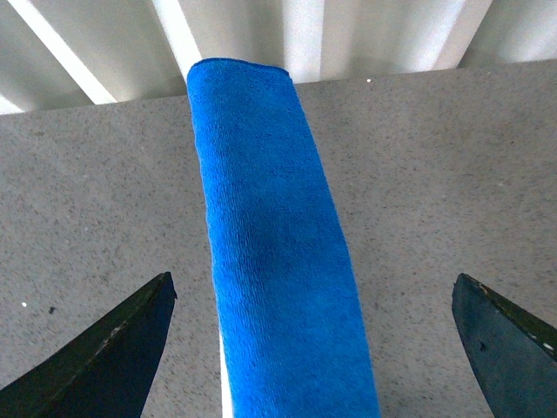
> How far should the end effector advance along its axis to be level with the towel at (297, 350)? Measure in centimeters. Tell me briefly.
Something like 5.9 cm.
> For alignment with the towel, how much vertical motion in the tool frame does the gripper need? Measure in centimeters. Tell me briefly.
10.2 cm down relative to the gripper axis.
